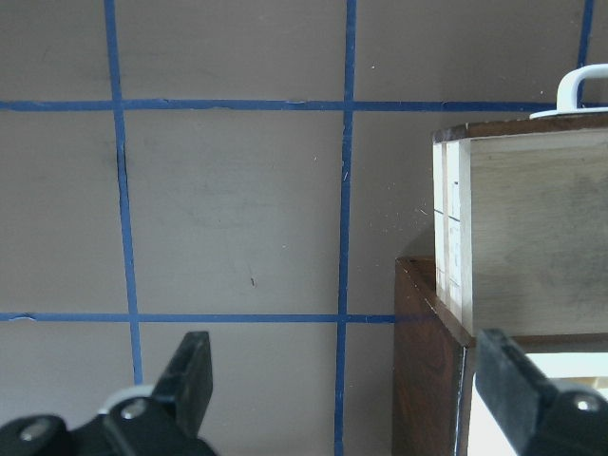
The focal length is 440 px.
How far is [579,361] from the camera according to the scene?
0.296 meters

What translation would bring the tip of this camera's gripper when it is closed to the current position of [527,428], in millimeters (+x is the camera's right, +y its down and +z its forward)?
(28, -2, -79)

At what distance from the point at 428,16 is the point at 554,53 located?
5.34 inches

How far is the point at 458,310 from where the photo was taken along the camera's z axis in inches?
12.80

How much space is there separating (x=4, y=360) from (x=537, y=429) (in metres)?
0.607

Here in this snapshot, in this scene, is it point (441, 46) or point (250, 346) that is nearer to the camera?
point (441, 46)

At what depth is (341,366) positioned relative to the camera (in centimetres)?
52.5

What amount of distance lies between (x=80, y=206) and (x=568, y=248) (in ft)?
1.570

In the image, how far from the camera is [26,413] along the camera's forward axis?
1.750 feet

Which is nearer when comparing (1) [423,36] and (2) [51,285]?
(1) [423,36]

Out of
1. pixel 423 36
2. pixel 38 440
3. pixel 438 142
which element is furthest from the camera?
pixel 423 36

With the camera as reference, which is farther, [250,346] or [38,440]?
[250,346]

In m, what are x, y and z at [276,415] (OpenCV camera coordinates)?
(-0.042, 0.229, 0.537)

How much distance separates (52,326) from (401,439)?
1.360 ft

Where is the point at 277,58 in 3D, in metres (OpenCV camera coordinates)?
(-0.034, -0.171, 0.452)

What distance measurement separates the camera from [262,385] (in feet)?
1.734

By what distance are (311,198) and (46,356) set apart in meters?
0.362

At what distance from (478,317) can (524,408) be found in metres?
0.281

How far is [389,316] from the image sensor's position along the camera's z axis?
51.2cm

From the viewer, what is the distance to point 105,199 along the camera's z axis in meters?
0.480

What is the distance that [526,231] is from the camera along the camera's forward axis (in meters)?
0.362

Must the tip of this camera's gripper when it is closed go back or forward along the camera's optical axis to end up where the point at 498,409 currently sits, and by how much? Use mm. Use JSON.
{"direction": "back", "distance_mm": 34}

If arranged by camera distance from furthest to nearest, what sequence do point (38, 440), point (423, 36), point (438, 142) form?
1. point (423, 36)
2. point (438, 142)
3. point (38, 440)

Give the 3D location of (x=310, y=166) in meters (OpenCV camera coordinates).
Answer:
(-0.002, -0.064, 0.475)

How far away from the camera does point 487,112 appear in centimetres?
46.6

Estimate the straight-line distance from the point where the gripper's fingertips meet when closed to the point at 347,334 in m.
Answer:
0.368

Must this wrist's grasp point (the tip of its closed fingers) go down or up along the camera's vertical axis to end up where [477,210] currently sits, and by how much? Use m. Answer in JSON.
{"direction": "up", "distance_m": 0.052}
